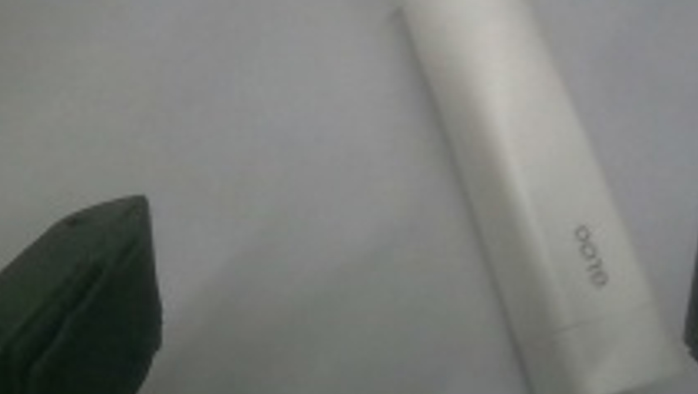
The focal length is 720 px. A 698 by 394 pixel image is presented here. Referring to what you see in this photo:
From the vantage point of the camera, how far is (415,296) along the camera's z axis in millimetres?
132

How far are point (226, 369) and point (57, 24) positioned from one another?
7.5 centimetres

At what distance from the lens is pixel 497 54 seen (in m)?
0.129

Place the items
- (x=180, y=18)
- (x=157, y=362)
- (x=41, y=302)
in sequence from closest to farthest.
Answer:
(x=41, y=302) < (x=157, y=362) < (x=180, y=18)

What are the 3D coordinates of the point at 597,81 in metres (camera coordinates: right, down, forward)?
(0.055, -0.025, 0.157)

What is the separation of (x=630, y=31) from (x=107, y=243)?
0.131 m

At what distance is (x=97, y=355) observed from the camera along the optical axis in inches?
3.00

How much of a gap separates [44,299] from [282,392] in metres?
0.061

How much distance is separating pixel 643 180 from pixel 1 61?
0.427 ft

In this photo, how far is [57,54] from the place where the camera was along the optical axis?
0.138 metres

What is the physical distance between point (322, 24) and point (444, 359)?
0.072 m

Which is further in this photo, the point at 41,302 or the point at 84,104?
the point at 84,104

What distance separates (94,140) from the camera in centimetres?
13.3

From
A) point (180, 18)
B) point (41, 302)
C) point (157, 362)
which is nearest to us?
point (41, 302)

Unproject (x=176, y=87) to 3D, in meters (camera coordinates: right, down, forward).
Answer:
(-0.033, -0.021, 0.140)

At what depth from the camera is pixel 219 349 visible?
0.404ft

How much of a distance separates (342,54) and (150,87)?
0.039m

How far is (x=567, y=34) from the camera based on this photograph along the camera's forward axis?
0.527ft

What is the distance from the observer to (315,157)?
0.457ft

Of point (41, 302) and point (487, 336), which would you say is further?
point (487, 336)

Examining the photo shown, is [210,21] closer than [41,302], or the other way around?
[41,302]

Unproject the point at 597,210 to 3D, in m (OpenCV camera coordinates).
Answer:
(0.042, 0.002, 0.121)

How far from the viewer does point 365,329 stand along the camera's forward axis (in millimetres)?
129
